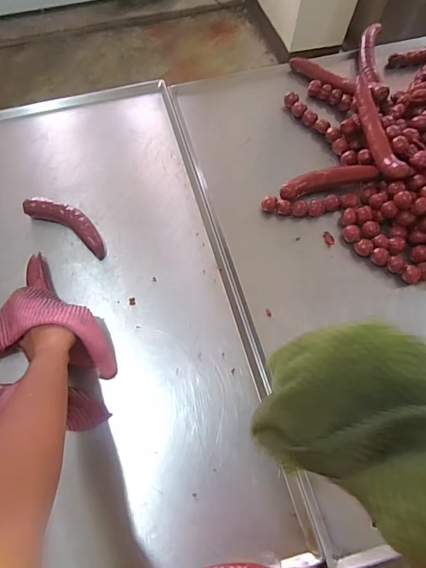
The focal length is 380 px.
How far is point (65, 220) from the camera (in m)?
0.79
